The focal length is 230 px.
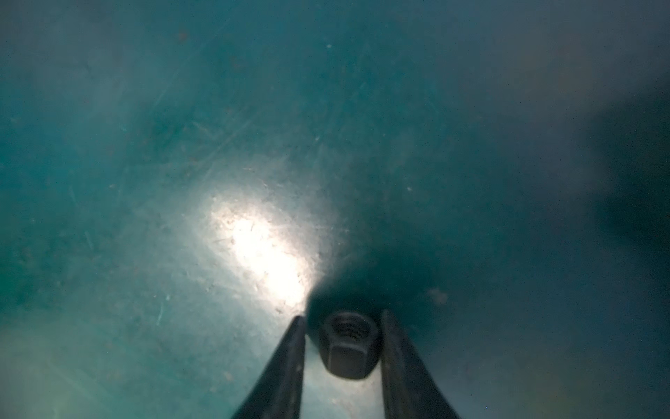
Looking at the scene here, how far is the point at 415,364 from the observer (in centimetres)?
7.1

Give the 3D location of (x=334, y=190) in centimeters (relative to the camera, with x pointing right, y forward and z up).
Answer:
(0.0, 9.5, 0.4)

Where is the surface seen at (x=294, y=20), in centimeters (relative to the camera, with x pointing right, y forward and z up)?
(-1.6, 9.4, 6.7)

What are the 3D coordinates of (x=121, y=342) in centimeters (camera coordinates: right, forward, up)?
(-10.2, 11.3, -6.4)

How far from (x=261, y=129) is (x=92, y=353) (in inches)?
5.27

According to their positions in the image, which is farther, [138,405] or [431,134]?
[138,405]

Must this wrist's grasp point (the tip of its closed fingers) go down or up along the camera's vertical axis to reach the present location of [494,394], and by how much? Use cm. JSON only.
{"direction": "down", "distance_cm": 2.0}

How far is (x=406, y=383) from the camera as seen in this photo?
0.06 meters

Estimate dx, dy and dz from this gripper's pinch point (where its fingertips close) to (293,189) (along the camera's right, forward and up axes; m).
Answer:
(-0.017, 0.002, 0.055)

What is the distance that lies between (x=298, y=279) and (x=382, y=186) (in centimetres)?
5.0

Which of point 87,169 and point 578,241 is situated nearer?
point 578,241

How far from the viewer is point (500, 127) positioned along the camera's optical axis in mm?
86

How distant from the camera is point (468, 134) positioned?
88mm

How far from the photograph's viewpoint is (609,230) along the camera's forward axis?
84 millimetres

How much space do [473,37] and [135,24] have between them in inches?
5.52

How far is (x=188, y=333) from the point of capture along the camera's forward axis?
4.25 inches

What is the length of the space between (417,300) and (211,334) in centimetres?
9.2

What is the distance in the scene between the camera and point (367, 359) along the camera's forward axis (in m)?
0.08

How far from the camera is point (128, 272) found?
0.11 meters

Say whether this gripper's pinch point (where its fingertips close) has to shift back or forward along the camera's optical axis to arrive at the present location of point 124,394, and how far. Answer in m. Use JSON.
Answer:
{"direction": "forward", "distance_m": 0.020}

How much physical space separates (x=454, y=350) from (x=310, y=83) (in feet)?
0.37

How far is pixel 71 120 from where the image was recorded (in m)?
0.11

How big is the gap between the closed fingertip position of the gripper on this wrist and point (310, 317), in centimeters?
1.2

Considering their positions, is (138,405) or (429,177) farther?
(138,405)

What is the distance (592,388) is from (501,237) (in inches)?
2.43
